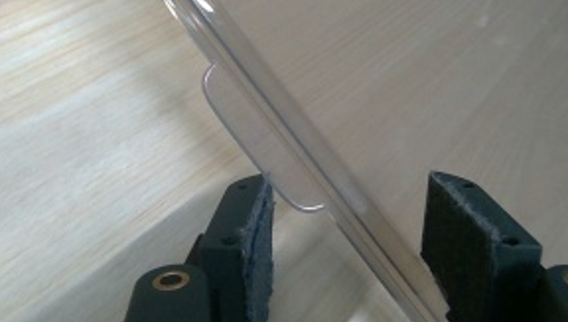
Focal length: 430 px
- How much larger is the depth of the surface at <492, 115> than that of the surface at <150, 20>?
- 3.2 centimetres
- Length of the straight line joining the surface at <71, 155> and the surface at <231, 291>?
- 6.2 centimetres
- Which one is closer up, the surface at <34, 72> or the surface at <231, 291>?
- the surface at <231, 291>
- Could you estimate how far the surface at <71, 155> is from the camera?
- 10.8 centimetres
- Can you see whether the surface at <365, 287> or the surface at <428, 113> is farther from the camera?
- the surface at <428, 113>
